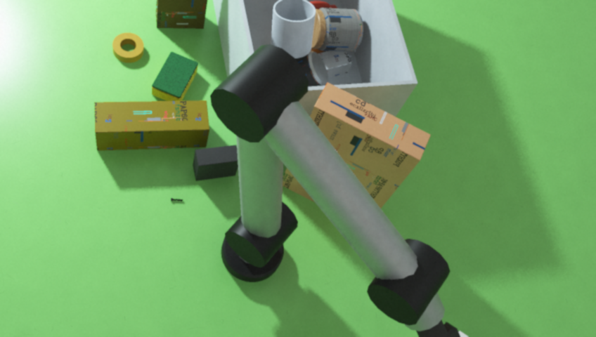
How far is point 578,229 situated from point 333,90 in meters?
0.686

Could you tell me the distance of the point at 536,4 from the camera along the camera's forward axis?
5.702ft

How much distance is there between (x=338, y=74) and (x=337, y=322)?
1.775ft

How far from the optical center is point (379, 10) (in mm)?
1395

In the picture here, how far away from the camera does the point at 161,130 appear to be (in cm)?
128.9

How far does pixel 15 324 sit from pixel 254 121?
61.1cm

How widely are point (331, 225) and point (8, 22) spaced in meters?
0.767

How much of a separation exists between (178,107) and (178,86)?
81mm

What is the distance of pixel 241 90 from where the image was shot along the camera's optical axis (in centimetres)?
83.2

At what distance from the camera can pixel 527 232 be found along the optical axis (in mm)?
1444

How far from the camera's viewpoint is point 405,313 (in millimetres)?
1002

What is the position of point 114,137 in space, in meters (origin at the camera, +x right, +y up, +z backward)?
(-0.338, 0.058, -1.286)

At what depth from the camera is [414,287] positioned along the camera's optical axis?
983 mm

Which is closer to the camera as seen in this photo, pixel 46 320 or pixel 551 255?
pixel 46 320

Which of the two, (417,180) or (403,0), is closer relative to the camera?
(417,180)

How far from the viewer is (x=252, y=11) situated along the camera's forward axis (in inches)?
60.66

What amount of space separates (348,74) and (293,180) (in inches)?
12.50

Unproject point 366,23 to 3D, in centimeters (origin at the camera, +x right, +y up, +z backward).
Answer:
(14.4, 30.5, -146.5)

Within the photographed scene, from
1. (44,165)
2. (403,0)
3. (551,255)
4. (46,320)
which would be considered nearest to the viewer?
(46,320)

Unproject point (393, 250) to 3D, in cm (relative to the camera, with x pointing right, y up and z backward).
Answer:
(13.3, -11.5, -97.1)

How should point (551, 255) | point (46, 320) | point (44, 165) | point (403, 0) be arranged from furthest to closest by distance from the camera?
point (403, 0), point (551, 255), point (44, 165), point (46, 320)

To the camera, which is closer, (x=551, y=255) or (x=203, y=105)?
(x=203, y=105)

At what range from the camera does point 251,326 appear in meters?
1.240
